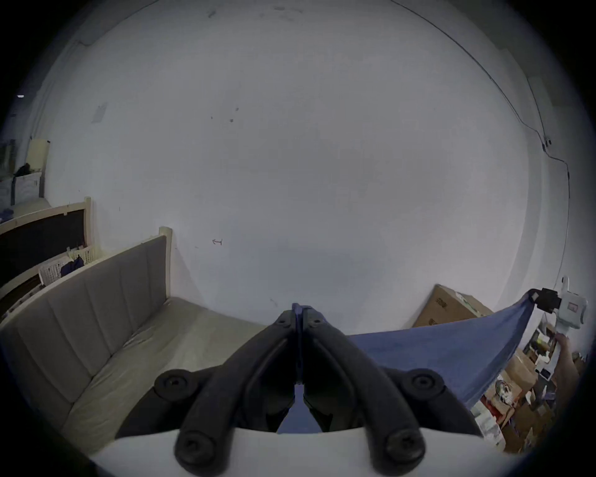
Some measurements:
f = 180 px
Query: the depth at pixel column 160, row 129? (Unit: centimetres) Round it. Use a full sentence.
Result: The estimated depth of pixel column 160, row 129 from the camera is 61 cm.
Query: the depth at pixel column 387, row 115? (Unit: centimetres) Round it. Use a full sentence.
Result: The estimated depth of pixel column 387, row 115 from the camera is 63 cm.
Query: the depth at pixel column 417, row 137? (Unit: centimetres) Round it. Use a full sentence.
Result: The estimated depth of pixel column 417, row 137 from the camera is 65 cm.
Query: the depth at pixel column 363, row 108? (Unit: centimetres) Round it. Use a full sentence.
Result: The estimated depth of pixel column 363, row 108 from the camera is 62 cm.
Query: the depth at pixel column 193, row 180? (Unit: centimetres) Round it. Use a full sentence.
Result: The estimated depth of pixel column 193, row 180 from the camera is 69 cm.
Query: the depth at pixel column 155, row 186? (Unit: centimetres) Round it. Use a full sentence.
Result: The estimated depth of pixel column 155, row 186 from the camera is 68 cm.
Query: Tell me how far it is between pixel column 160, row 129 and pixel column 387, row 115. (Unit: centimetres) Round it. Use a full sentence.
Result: The direct distance between pixel column 160, row 129 and pixel column 387, row 115 works out to 113 cm.
